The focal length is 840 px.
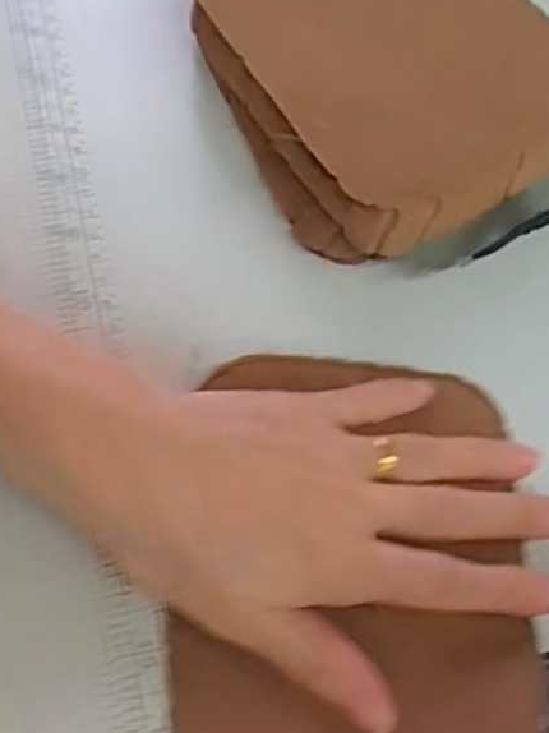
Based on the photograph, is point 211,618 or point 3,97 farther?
point 3,97

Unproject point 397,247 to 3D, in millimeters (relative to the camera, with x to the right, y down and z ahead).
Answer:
(44, -42, 312)

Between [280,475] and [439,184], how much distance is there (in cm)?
12.5

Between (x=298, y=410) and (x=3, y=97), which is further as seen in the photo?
(x=3, y=97)

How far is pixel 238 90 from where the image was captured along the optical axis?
33.0 cm

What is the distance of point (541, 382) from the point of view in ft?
1.057

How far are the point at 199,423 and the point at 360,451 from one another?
56 millimetres

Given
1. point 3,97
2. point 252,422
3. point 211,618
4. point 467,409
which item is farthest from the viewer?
point 3,97

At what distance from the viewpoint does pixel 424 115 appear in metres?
0.311

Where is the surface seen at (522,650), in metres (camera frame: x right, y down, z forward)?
(0.077, 0.089, 0.263)

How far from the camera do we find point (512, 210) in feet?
1.073

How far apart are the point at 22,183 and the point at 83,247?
0.035 m

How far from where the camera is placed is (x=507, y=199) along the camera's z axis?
1.068ft

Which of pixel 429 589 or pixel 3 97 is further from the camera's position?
pixel 3 97

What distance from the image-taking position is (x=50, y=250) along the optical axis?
30.8 centimetres

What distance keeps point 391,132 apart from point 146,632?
19.0 cm

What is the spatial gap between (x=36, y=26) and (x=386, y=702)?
0.974 ft

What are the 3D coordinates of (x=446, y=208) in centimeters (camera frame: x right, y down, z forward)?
(6.1, -5.6, 31.3)

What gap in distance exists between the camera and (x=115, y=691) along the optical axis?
246 mm

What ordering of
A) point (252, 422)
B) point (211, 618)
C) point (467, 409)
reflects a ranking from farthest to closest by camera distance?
point (467, 409)
point (252, 422)
point (211, 618)

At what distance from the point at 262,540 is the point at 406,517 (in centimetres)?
5.3

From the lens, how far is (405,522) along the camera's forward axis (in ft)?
0.881

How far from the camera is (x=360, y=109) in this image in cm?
30.6
